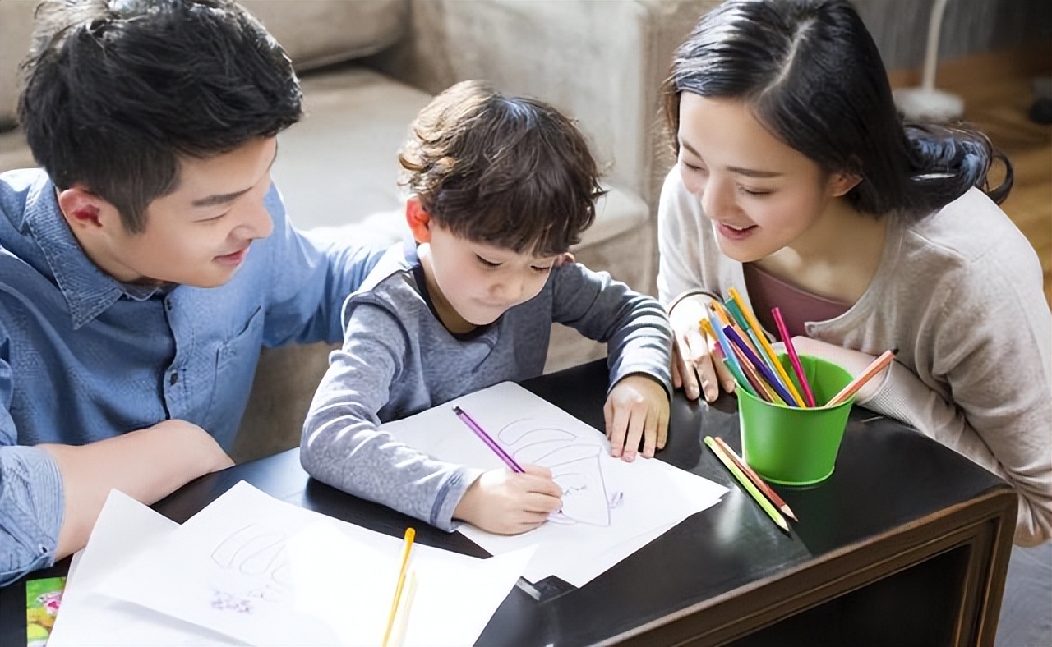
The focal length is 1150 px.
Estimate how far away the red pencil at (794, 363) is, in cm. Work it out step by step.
Edge pixels: (774, 307), (812, 407)
Actual size parallel to the image plane ≈ 9.2 cm
Size in the image = √((812 − 774)² + (407 − 307)²) = 107 px
Depth = focal length × actual size ÷ size in the image = 1150 × 9.2 ÷ 107 = 98.9 cm
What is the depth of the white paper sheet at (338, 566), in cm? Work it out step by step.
Edge pixels: (102, 591), (531, 550)
Actual size parallel to the image plane ≈ 31.7 cm
Size in the image = √((531 − 102)² + (591 − 550)²) = 431 px
Depth = focal length × actual size ÷ size in the image = 1150 × 31.7 ÷ 431 = 84.6 cm
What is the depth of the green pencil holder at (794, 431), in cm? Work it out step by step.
Edge pixels: (801, 355), (801, 488)
Actual size parallel to the image plane ≈ 10.9 cm
Size in the image = 488 − 355 = 133 px
Depth = focal length × actual size ÷ size in the image = 1150 × 10.9 ÷ 133 = 94.2 cm
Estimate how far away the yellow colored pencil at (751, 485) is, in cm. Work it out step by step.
Edge pixels: (708, 435), (789, 532)
Actual size parallel to the image plane ≈ 10.5 cm
Size in the image = √((789 − 708)² + (532 − 435)²) = 126 px
Depth = focal length × actual size ÷ size in the image = 1150 × 10.5 ÷ 126 = 95.8 cm
